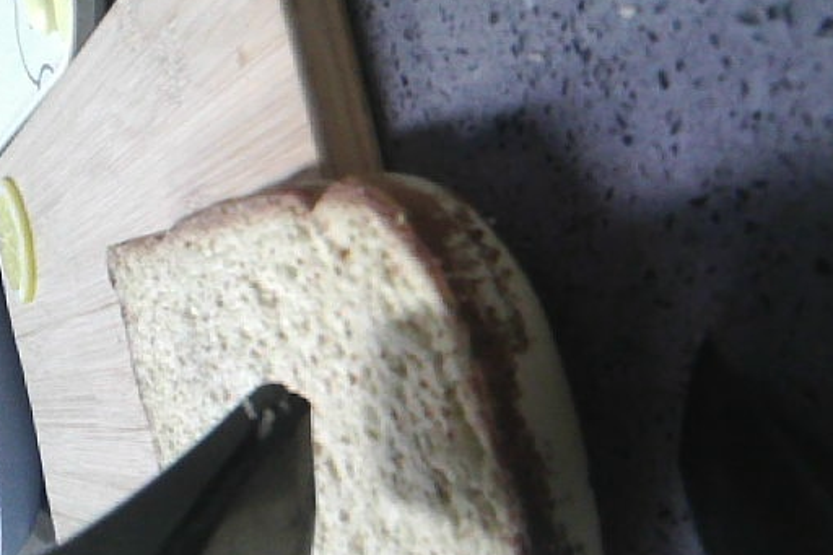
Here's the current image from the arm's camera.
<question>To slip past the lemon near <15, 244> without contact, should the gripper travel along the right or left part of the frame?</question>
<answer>right</answer>
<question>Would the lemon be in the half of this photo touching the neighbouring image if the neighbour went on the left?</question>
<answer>yes</answer>
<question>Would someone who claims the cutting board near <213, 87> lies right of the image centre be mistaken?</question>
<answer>yes</answer>
